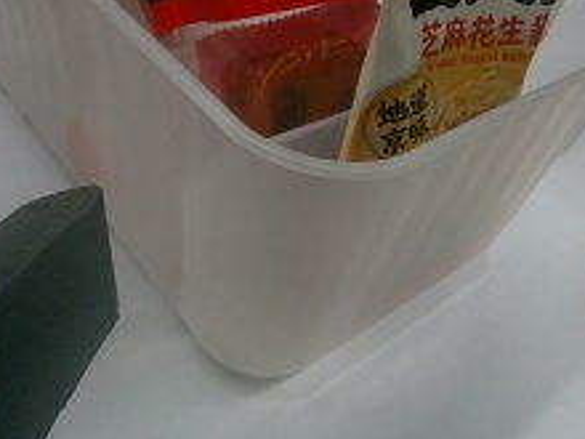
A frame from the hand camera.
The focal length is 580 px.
Q1. how far is it the packets located at (448, 33) to the surface at (503, 115)
Round it.
A1. 3 cm

Q2. Judging from the image, how far is the surface at (203, 75) from the surface at (535, 323)? Round it.
A2. 15 cm

Q3. How far off is the packets located at (448, 33) from whoever took this picture? Round it.
A3. 15 cm

Q4. Which is the more faraway one, the surface at (448, 421) or the surface at (19, 75)?
A4. the surface at (19, 75)

Q5. Kindly provide the distance between the surface at (19, 75) and the surface at (70, 25). Round it.
A5. 8 cm

Q6. Guess how far the surface at (70, 259) is from the lens. Round it.
A6. 9 cm

